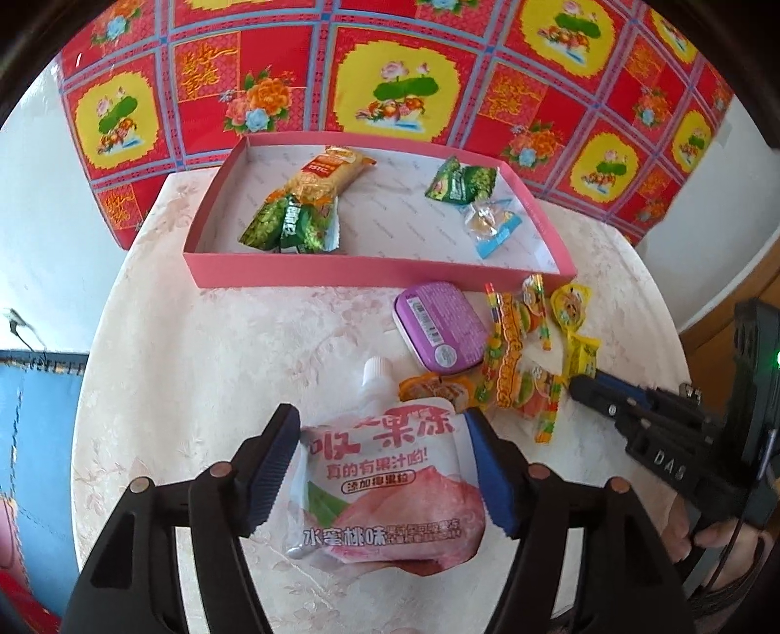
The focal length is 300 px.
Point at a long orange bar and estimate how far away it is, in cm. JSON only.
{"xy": [322, 176], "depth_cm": 21.2}
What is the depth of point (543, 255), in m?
0.235
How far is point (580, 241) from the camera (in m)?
0.290
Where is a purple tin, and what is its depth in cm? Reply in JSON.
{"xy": [438, 327], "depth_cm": 16.4}
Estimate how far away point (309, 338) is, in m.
0.167
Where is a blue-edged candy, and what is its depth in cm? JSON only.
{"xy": [492, 224], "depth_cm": 20.8}
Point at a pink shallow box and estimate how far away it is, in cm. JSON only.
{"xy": [370, 280], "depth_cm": 18.4}
